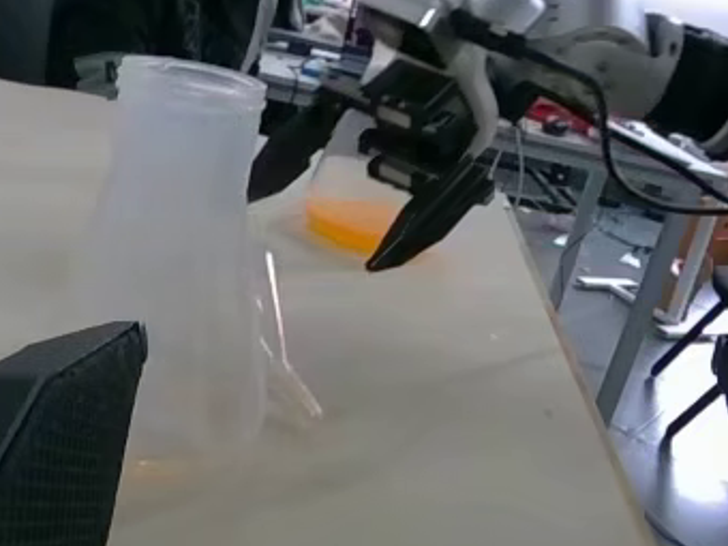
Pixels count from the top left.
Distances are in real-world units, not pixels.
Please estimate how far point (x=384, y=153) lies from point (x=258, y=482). 176 mm.
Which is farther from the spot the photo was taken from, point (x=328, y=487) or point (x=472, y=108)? Point (x=472, y=108).
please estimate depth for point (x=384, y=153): 404 mm.
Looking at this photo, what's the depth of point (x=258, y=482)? 296 mm.
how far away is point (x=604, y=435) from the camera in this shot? 393 mm.
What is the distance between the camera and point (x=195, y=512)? 273 mm.
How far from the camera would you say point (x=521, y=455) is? 359 mm.
